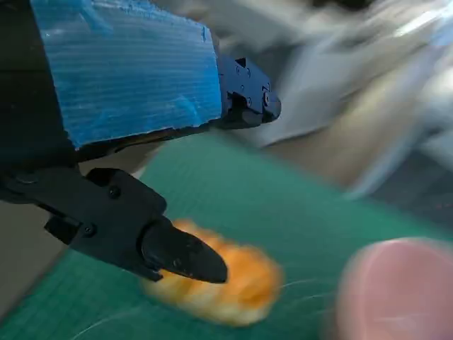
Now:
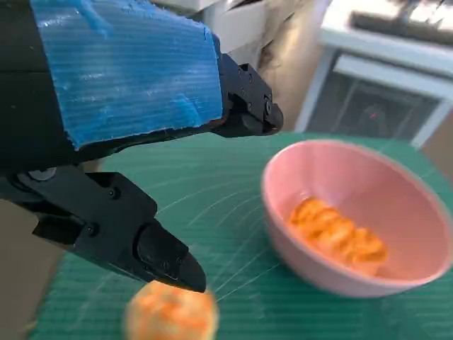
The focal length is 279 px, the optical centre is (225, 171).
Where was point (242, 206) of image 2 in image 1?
[291, 286]
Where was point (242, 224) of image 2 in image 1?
[284, 314]
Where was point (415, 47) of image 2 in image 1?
out of view
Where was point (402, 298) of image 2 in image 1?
out of view
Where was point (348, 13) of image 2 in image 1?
out of view
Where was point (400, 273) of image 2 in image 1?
out of view
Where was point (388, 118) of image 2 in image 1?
out of view
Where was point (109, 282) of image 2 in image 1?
out of view
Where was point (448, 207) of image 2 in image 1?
out of view
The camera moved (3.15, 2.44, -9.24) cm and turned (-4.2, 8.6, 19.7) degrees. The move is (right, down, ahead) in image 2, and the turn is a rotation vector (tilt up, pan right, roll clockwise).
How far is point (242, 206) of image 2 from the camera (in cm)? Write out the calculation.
Match in image 1: (291, 286)
Lens distortion: small
With the camera's turn undone = (291, 286) rotated by (4.2, -8.6, -19.7) degrees = (277, 240)
Shift in x = 277 − 242 = 35 px
Pixels from centre = 277 − 225 = 52 px
Depth = (focal length × move right − pixels from centre × move ahead) ÷ shift = (279 × 3.15 − 52 × (-9.24)) ÷ 35 = (878.85 − (-480.48)) ÷ 35 = 1359.33 ÷ 35 = 38.8 cm
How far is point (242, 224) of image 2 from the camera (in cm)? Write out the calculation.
Match in image 1: (284, 314)
Lens distortion: small
With the camera's turn undone = (284, 314) rotated by (4.2, -8.6, -19.7) degrees = (279, 266)
Shift in y = 266 − 224 = 42 px
Pixels from centre = 266 − 171 = 95 px
Depth = (focal length × move down − pixels from centre × move ahead) ÷ shift = (279 × 2.44 − 95 × (-9.24)) ÷ 42 = (680.76 − (-877.8)) ÷ 42 = 1558.56 ÷ 42 = 37.1 cm
